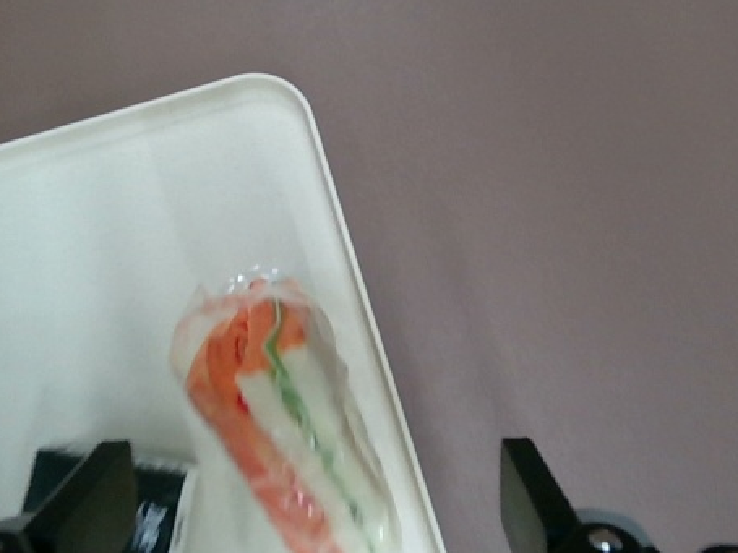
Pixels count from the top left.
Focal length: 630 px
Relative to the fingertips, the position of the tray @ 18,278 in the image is higher.
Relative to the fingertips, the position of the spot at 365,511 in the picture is lower.
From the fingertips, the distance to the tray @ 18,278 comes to 25.3cm.
